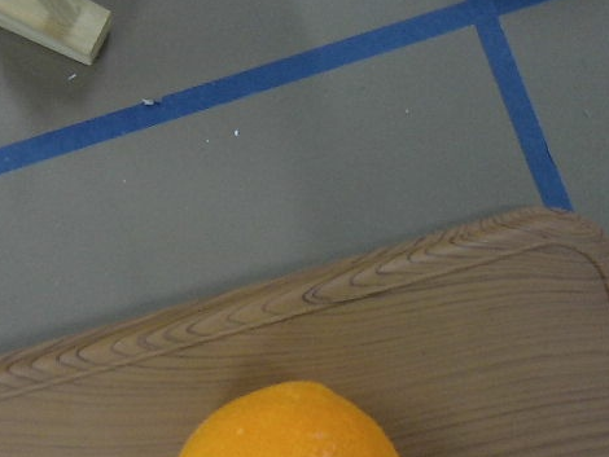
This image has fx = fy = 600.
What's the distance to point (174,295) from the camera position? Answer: In this image, the depth of point (174,295) is roughly 223 millimetres.
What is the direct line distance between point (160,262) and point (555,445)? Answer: From point (160,262) to point (555,445) it is 158 millimetres.
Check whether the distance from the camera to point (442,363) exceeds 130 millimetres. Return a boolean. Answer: True
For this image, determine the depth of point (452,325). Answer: The range from the camera to point (452,325) is 218 millimetres.
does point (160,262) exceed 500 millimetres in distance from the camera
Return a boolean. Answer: False
